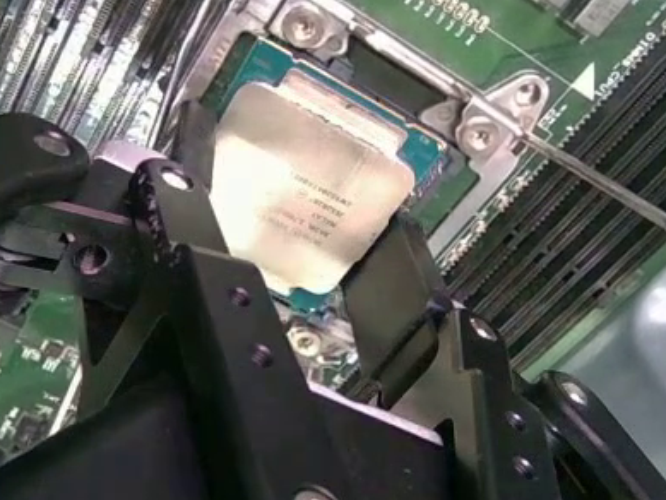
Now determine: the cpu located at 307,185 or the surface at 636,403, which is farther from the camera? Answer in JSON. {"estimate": "surface at 636,403"}
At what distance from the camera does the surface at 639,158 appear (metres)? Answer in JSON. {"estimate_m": 0.165}
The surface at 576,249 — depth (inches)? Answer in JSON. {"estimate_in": 7.0}
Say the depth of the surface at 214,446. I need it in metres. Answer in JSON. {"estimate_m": 0.071}
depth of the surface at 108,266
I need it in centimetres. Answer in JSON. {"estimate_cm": 10.6}
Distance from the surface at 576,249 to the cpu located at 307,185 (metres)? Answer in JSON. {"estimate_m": 0.074}
